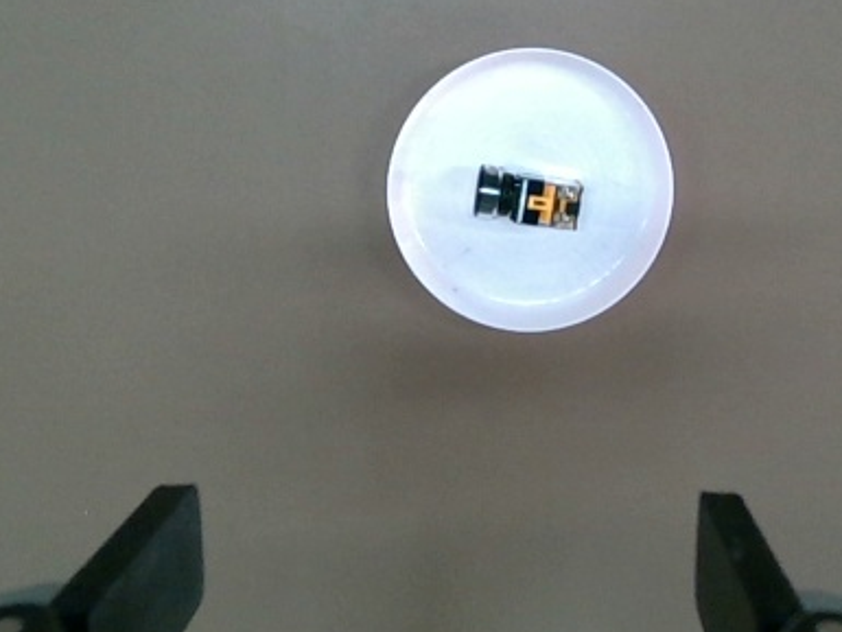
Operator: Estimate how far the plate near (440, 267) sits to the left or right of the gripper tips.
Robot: About 34 mm left.
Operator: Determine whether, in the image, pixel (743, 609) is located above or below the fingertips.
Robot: In the image, pixel (743, 609) is below the fingertips.
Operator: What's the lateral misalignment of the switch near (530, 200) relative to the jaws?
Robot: For the switch near (530, 200): 25 mm right.
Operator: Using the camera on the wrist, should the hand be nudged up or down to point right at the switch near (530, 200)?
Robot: Needs to go up.
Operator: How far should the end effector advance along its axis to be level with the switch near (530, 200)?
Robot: 372 mm more.
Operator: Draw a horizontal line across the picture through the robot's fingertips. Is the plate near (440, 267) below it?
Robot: No.
